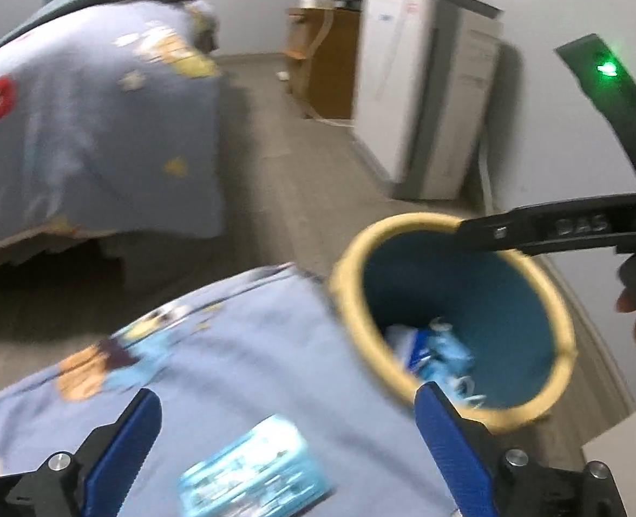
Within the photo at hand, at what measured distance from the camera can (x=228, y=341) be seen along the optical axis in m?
0.262

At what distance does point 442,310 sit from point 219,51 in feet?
9.496

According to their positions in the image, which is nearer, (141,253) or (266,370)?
(266,370)

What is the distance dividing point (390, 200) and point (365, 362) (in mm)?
713

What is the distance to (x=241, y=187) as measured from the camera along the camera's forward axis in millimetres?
886

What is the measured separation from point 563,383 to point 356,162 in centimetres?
92.8

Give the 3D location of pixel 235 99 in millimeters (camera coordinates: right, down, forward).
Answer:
(-396, -821, 1525)

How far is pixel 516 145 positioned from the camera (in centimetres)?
72.4

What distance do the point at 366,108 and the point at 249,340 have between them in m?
0.904

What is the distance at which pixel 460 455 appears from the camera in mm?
71

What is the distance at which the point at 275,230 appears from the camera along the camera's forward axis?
0.755 metres

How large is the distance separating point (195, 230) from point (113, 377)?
0.290 metres

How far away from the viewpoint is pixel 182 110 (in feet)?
1.229

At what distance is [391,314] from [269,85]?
1756 millimetres

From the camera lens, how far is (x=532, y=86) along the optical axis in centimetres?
61.3

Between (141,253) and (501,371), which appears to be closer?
(501,371)

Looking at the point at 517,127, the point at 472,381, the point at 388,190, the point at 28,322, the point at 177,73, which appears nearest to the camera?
the point at 177,73

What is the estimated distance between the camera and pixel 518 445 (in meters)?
0.419

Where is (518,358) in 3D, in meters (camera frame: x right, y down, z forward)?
(0.249, 0.113, 0.343)

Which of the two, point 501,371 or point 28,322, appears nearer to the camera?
point 501,371

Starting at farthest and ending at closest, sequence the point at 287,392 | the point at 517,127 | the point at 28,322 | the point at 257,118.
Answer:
the point at 257,118 → the point at 517,127 → the point at 28,322 → the point at 287,392

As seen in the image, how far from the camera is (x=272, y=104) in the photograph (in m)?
1.479

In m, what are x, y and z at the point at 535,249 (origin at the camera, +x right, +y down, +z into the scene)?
(0.095, -0.007, 0.123)
